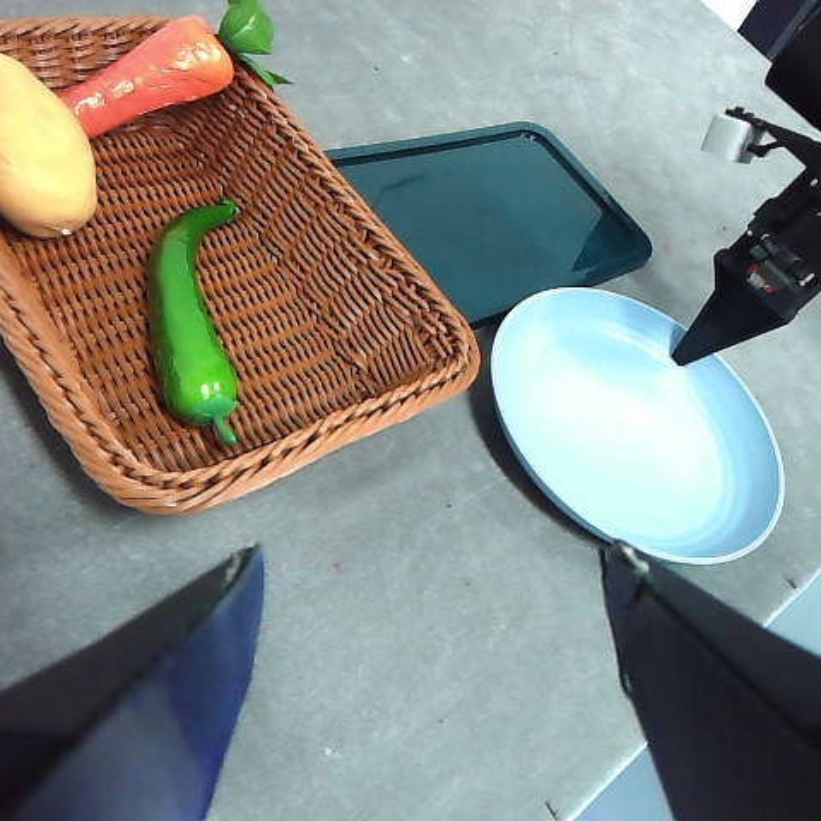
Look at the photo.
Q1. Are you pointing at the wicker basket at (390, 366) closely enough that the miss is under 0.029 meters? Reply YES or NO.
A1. NO

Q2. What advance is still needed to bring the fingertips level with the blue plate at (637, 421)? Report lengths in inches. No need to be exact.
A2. 14 inches

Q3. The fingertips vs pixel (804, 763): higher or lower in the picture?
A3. higher

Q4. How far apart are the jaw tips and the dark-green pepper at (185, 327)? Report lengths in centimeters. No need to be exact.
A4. 27 centimeters

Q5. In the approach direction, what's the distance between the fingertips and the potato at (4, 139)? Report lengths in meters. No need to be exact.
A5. 0.26 meters

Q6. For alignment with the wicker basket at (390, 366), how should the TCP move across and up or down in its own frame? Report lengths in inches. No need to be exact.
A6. 1 inch left, 2 inches down

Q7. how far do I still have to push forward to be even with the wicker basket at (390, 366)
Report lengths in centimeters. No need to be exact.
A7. 29 centimeters

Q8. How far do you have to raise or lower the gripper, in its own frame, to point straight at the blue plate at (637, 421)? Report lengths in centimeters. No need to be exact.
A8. 11 centimeters down

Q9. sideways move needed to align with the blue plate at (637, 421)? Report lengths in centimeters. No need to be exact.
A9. 13 centimeters right

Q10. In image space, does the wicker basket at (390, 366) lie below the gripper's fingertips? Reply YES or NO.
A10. NO

